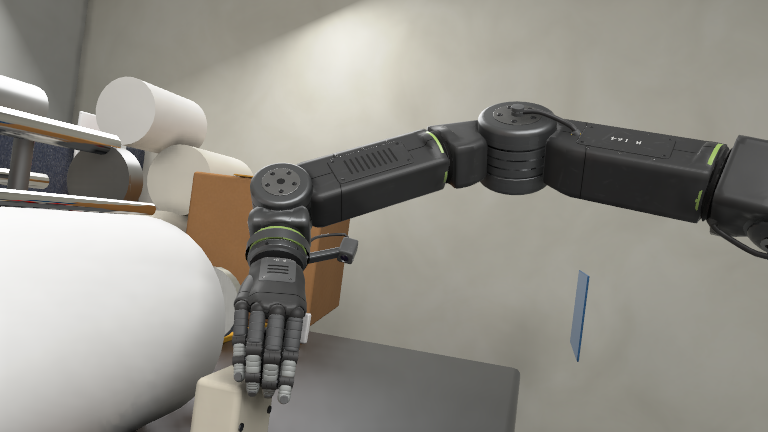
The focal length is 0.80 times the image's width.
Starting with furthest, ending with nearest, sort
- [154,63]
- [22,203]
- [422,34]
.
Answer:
[154,63] → [422,34] → [22,203]

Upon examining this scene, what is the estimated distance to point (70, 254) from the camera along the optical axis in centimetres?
50.6

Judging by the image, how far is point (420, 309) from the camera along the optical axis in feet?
8.44

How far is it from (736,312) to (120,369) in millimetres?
2352

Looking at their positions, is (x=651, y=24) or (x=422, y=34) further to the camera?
(x=422, y=34)

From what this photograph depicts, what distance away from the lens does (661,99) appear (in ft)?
7.82

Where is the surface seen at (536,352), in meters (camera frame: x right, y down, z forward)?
(0.606, 0.543, 2.457)

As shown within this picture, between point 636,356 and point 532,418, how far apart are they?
0.47 metres

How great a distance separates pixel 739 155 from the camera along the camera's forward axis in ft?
2.02

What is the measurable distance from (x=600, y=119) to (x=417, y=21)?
860 millimetres

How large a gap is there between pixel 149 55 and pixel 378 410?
254.2cm

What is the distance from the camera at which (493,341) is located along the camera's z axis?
2498mm

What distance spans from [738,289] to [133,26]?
2853mm

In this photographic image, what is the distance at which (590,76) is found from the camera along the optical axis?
244.9 centimetres

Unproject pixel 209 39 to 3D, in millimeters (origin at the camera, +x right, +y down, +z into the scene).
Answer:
(-806, -815, 2855)

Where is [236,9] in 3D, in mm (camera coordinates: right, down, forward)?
(-675, -945, 2829)

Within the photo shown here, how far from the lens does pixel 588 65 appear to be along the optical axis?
8.047ft

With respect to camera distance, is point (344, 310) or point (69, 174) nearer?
point (69, 174)

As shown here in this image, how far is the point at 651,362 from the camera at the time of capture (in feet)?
7.73

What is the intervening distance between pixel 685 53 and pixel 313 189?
2182mm

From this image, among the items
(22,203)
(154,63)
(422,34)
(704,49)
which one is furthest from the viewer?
(154,63)

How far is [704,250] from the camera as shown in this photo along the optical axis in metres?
2.33

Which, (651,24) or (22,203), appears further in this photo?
(651,24)
